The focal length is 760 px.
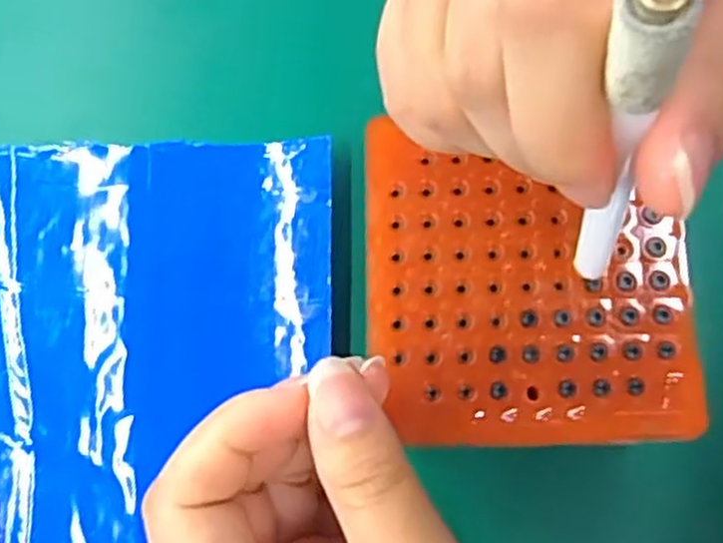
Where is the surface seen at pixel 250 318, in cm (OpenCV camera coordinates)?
(-3.9, 1.7, 27.1)

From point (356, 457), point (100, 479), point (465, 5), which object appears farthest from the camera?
point (100, 479)

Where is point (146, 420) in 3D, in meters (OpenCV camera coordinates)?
(-0.074, 0.051, 0.267)

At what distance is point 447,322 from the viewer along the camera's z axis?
19.7 cm

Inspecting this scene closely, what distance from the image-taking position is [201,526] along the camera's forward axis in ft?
0.50

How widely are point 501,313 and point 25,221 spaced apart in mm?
183

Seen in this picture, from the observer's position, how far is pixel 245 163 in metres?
0.28

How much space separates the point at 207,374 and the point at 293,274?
4.5 cm

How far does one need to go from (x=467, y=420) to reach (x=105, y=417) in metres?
0.14

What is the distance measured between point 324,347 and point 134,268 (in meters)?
0.08

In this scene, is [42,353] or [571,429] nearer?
[571,429]

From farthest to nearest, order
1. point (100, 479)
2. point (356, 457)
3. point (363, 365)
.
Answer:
1. point (100, 479)
2. point (363, 365)
3. point (356, 457)

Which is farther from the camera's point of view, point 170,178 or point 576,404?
point 170,178

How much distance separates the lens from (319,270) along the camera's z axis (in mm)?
268

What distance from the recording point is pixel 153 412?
26.7 cm

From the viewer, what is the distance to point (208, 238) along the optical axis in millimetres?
280

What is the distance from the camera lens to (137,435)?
266 millimetres

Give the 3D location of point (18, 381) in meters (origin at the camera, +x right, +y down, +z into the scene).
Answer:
(-0.120, 0.039, 0.274)

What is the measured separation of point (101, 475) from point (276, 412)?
13.1 cm

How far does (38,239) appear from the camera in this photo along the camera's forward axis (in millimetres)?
283

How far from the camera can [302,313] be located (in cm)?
26.7

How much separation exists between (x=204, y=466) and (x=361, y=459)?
32 mm
